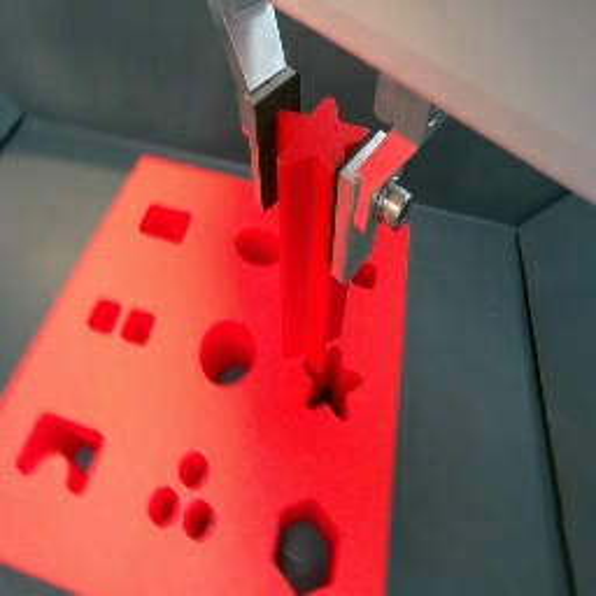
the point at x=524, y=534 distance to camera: 237mm.
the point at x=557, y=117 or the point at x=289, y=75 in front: The point at x=557, y=117.
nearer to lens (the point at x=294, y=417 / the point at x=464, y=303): The point at x=294, y=417.
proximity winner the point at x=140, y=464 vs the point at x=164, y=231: The point at x=140, y=464.
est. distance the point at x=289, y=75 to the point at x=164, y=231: 201mm.
